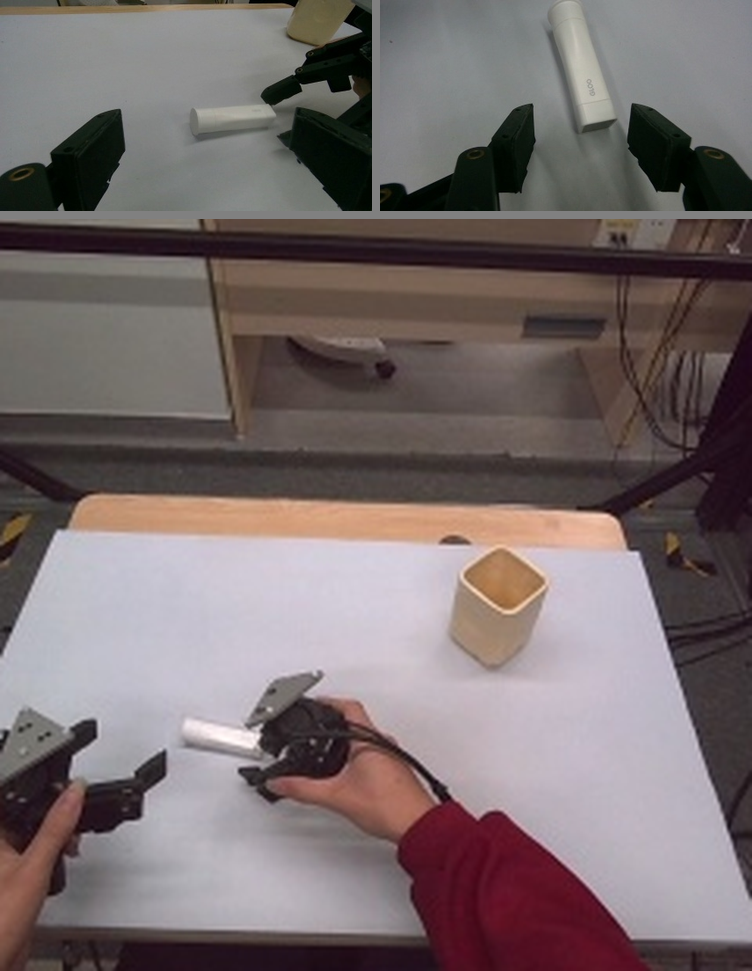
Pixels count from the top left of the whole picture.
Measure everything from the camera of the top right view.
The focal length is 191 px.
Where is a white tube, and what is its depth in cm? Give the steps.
Pixel: (580, 63)
Endpoints: (564, 68), (598, 59)
Span in the image = sqrt((598 - 564)**2 + (68 - 59)**2) = 35 px
Actual span ~ 2.1 cm
Depth = focal length * actual span / span in the image = 191 * 2.1 / 35 = 11.5 cm
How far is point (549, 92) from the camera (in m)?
0.128
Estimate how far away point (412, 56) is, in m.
0.138
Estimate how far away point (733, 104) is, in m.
0.128
